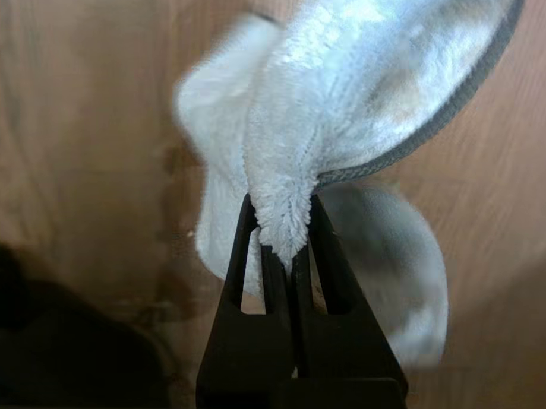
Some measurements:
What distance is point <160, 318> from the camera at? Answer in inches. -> 22.1 inches.
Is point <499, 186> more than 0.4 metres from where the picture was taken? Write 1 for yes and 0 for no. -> 1
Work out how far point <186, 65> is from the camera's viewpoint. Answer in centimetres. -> 41.6 centimetres.
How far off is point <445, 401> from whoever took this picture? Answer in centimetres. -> 66.2 centimetres.
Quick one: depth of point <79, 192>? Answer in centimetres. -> 46.6 centimetres.
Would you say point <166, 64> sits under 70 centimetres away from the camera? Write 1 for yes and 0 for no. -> 1
